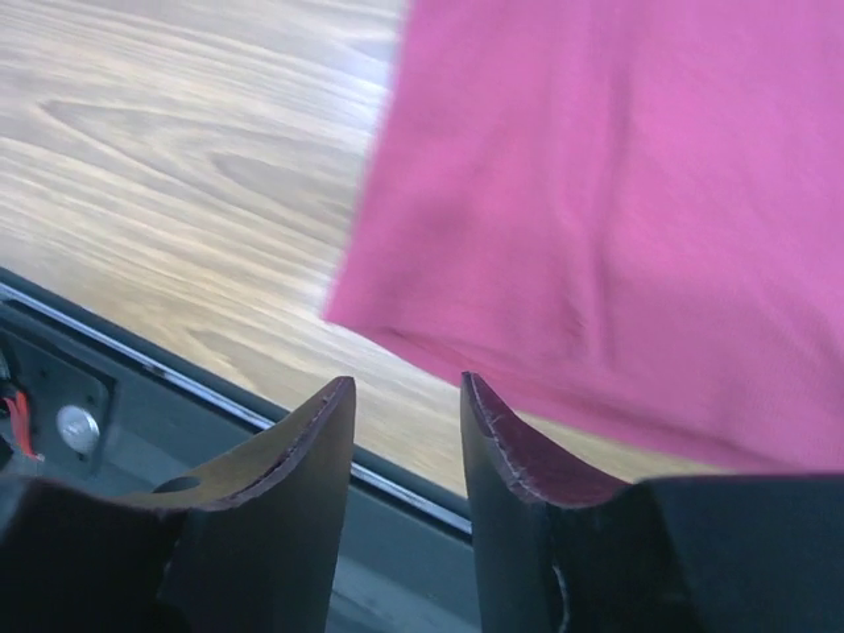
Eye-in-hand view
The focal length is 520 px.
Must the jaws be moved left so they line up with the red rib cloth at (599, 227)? no
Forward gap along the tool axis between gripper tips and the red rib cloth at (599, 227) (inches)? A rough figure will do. approximately 3 inches
